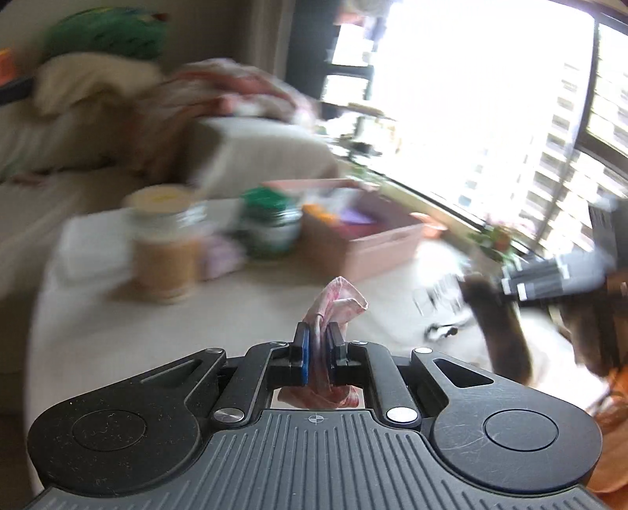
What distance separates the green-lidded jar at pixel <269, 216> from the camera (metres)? It's 0.326 metres away.
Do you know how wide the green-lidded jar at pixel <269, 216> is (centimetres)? I'd put it at 7.4 centimetres.
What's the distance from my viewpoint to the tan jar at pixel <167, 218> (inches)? 8.8 inches or so.
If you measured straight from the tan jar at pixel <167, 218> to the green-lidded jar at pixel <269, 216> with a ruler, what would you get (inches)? About 5.0 inches.
